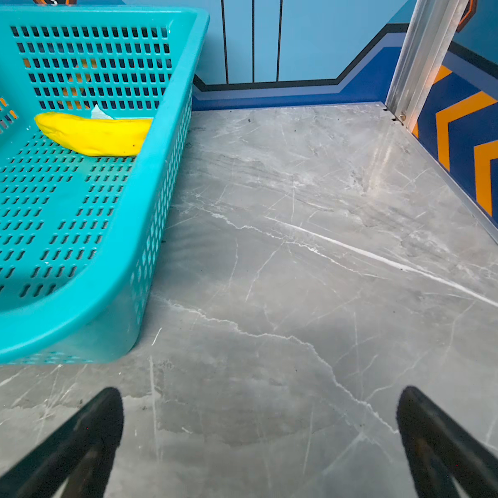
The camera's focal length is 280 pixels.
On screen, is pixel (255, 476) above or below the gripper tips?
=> below
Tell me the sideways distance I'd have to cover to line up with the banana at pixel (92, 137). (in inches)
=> left by 6.4 in
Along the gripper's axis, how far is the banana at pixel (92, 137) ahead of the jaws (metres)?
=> ~0.234 m
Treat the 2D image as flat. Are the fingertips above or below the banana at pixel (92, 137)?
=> below
